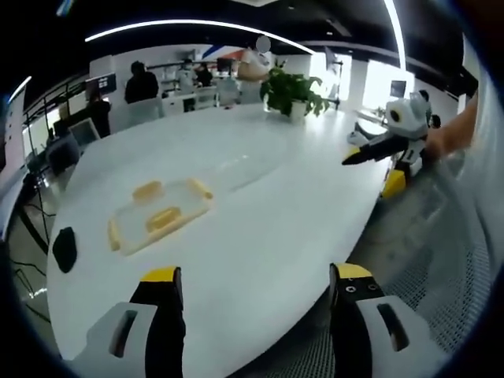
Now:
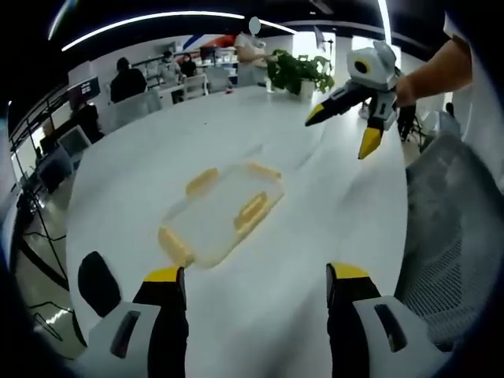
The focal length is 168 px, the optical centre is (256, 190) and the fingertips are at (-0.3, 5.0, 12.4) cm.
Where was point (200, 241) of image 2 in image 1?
[129, 235]
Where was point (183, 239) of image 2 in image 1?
[120, 231]
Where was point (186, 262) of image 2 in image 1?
[115, 247]
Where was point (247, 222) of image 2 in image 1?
[159, 228]
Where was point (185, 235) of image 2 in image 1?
[123, 229]
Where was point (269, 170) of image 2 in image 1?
[201, 188]
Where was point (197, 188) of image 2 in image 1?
[143, 195]
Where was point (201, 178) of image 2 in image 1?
[145, 188]
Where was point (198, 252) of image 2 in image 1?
[125, 242]
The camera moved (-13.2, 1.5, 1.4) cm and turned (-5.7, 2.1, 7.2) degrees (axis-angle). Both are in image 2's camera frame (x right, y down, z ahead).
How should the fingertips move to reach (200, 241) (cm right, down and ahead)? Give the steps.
In image 1: (129, 235)
Lens distortion: too large to triangulate
Depth ~ 19.2 cm
Right of the camera ~ -6.9 cm
Down from the camera ~ 6.3 cm
Offset = (right, down, depth) - fingertips = (-6.9, 6.3, 19.2) - (-0.3, 5.0, 12.4) = (-6.6, 1.3, 6.8) cm
Would the fingertips close on that exact spot? no
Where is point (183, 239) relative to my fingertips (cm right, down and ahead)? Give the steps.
In image 1: (120, 231)
Lens distortion: too large to triangulate
Depth ~ 19.4 cm
Right of the camera ~ -9.4 cm
Down from the camera ~ 6.3 cm
Offset = (right, down, depth) - fingertips = (-9.4, 6.3, 19.4) - (-0.3, 5.0, 12.4) = (-9.1, 1.3, 7.0) cm
Would the fingertips close on that exact spot? no
